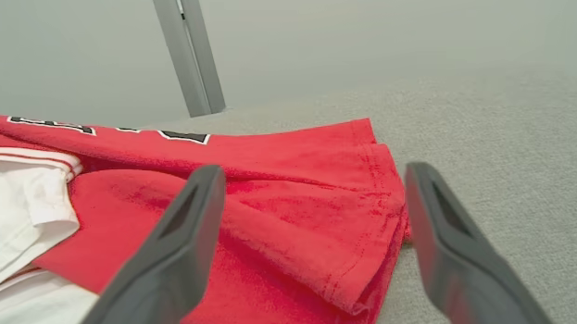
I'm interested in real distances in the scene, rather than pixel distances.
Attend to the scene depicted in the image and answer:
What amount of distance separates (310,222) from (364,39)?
590 millimetres

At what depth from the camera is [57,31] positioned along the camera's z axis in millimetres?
773

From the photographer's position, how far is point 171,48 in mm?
800

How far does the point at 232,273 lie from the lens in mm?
275

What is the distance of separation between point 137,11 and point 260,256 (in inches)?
24.78

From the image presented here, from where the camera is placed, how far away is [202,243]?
9.1 centimetres

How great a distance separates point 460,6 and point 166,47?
521 millimetres

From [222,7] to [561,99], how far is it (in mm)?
552

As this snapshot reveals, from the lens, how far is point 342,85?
851mm

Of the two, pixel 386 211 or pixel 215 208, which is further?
pixel 386 211

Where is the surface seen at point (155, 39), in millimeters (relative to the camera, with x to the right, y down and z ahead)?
(-230, -212, 786)

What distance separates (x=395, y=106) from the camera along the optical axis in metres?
0.461

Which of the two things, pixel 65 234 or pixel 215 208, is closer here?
pixel 215 208

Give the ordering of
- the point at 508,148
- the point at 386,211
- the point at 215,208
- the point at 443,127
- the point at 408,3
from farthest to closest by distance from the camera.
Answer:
the point at 408,3 → the point at 443,127 → the point at 508,148 → the point at 386,211 → the point at 215,208

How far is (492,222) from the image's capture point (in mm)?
292

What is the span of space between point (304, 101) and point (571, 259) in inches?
12.63

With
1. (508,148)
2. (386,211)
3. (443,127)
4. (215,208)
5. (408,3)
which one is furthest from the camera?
(408,3)

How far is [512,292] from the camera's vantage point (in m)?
0.072

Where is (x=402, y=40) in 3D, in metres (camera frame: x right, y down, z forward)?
(0.206, -0.219, 0.812)

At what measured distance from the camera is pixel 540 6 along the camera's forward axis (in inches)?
30.85

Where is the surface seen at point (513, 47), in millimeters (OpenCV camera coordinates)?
(414, -210, 821)

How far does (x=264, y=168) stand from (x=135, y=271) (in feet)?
0.880

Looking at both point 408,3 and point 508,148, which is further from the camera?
point 408,3
